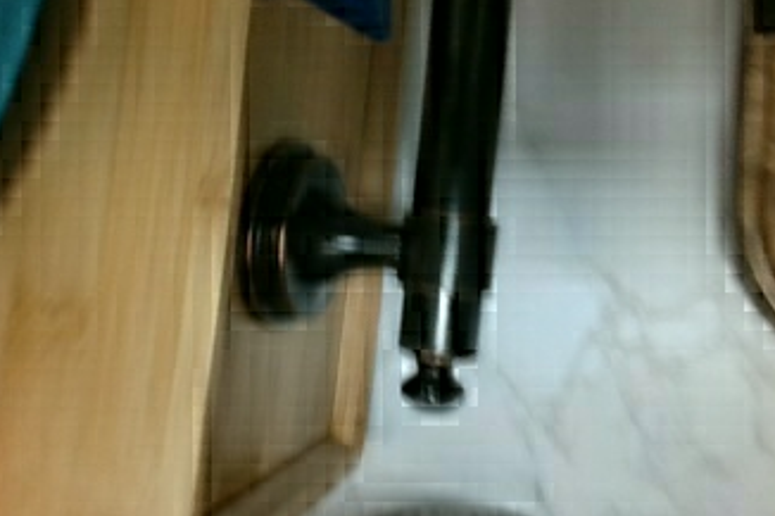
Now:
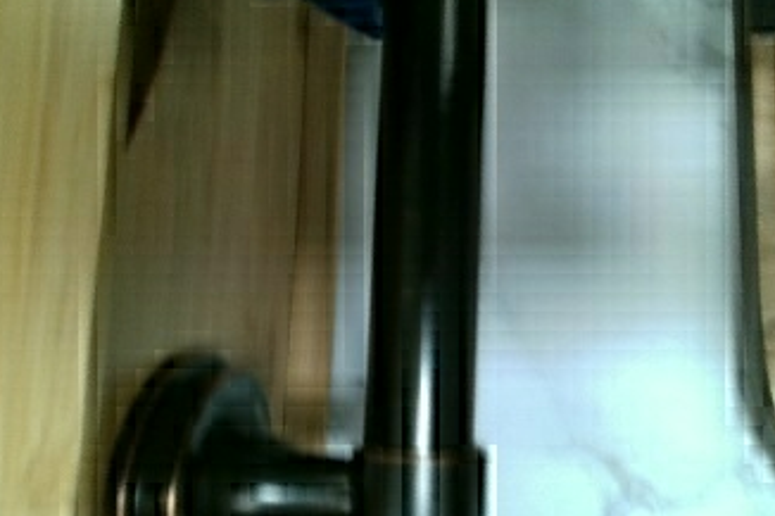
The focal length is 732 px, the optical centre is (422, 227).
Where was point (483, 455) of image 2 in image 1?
[496, 226]
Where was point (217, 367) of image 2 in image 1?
[310, 156]
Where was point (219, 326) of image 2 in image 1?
[312, 132]
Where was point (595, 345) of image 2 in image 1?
[607, 185]
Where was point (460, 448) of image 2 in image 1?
[479, 217]
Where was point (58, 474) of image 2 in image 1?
[219, 187]
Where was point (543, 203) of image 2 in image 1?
[575, 65]
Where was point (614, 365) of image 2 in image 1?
[621, 200]
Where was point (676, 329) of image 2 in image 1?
[675, 174]
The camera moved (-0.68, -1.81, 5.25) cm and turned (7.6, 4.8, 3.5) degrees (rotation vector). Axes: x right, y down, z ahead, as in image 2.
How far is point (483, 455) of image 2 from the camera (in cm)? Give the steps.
Match in image 1: (496, 226)
Lens distortion: small
Corrected for the turn = (496, 226) rotated by (-7.6, -4.8, -3.5) degrees = (438, 321)
Shift in y = 321 - 455 = -134 px
Pixels from centre = 321 - 227 = 94 px
Depth = (focal length * move down - pixels from centre * move ahead) / shift = (732 * (-1.81) - 94 * 5.25) / (-134) = (-1324.92 - 493.5) / (-134) = -1818.42 / (-134) = 13.6 cm
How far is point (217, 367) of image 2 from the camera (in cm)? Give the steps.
Match in image 1: (310, 156)
Lens distortion: small
Corrected for the turn = (310, 156) rotated by (-7.6, -4.8, -3.5) degrees = (246, 262)
Shift in y = 262 - 367 = -105 px
Pixels from centre = 262 - 227 = 35 px
Depth = (focal length * move down - pixels from centre * move ahead) / shift = (732 * (-1.81) - 35 * 5.25) / (-105) = (-1324.92 - 183.75) / (-105) = -1508.67 / (-105) = 14.4 cm
